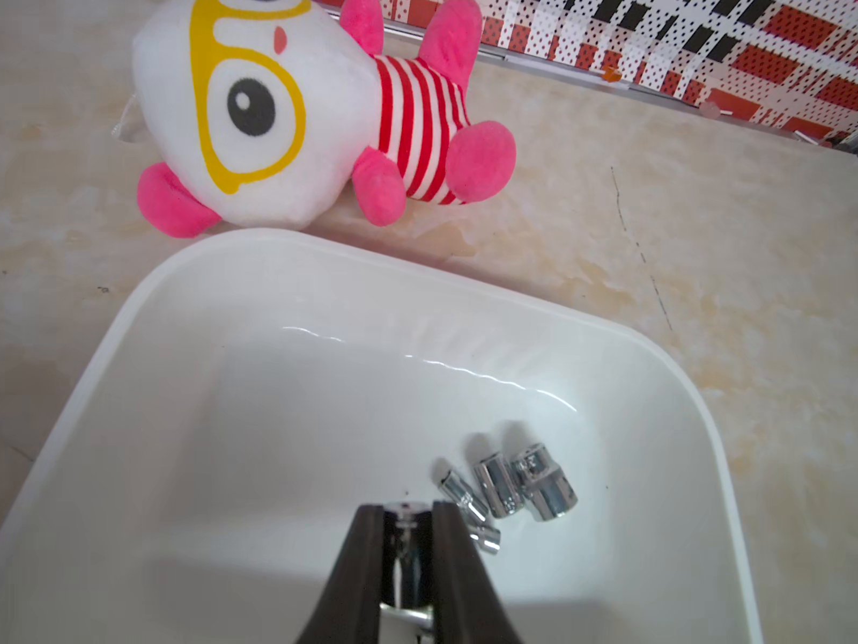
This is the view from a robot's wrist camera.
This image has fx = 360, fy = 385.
### Which is the farther of the white storage box at [275, 239] and the shiny steel socket from the gripper's fingertips?
the white storage box

### The shiny steel socket doesn't move. Which direction in the frame, up or down, does the plush doll have to travel to reach it?
down

### How should the gripper move sideways to get away from the plush doll: to the left or to the right?
right

### Which way does the plush doll need to move relative to the camera to reach the shiny steel socket, farther or closer?
closer

